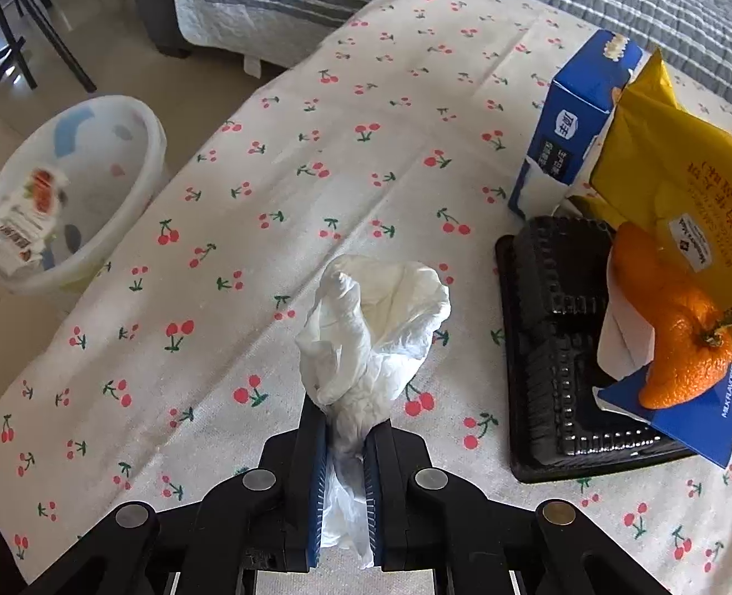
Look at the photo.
How far does the spot at pixel (221, 355) lie from the point of view of this shot, in cm? Round it.
Answer:
16 centimeters
Guess how far the spot at pixel (630, 179) is from the lens. Report lengths in cm. Round it.
Answer:
13 centimeters
Guess how far the spot at pixel (609, 335) is from the lens. Report lengths in cm. Round it.
Answer:
13 centimeters
From this vantage point, how far off is the spot at pixel (97, 87), in cm? Round it.
Answer:
75 centimeters
Say the depth of the spot at pixel (555, 497). Report lengths in cm. Round it.
Answer:
14 centimeters
